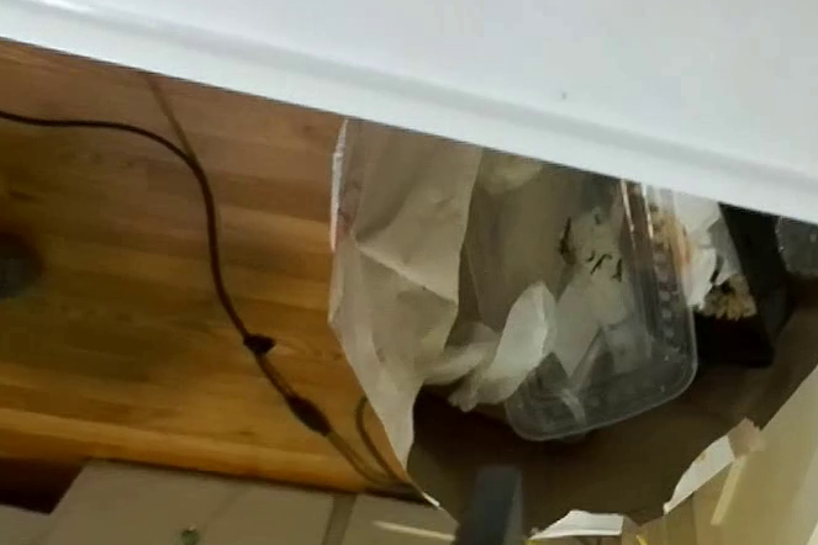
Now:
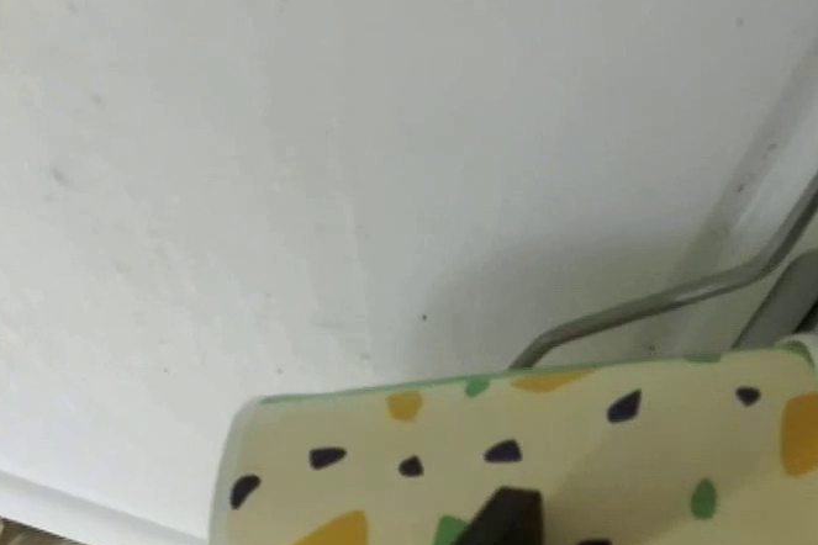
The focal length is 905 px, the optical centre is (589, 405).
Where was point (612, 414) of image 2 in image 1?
out of view
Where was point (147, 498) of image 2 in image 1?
[702, 123]
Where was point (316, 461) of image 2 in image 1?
out of view
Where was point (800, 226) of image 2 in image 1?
out of view
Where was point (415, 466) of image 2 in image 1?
out of view
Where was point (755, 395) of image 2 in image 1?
out of view
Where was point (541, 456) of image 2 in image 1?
out of view
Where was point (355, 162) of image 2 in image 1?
out of view
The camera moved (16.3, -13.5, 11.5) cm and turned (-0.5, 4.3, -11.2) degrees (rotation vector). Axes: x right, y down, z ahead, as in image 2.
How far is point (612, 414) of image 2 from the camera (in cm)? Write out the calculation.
Match in image 1: out of view, so can't triangulate
Estimated depth ≈ 16.1 cm
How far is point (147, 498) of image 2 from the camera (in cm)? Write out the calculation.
Match in image 1: (702, 123)
Lens distortion: small
Without the rotation = (702, 123) rotated by (0.5, -4.3, 11.2) degrees = (687, 137)
Shift in x = 687 - 147 = 540 px
Pixels from centre = 687 - 589 = 98 px
Depth = (focal length · move right - pixels from centre · move ahead) / shift = (905 · 16.3 - 98 · 11.5) / 540 = (14751.5 - 1127) / 540 = 13624.5 / 540 = 25.2 cm
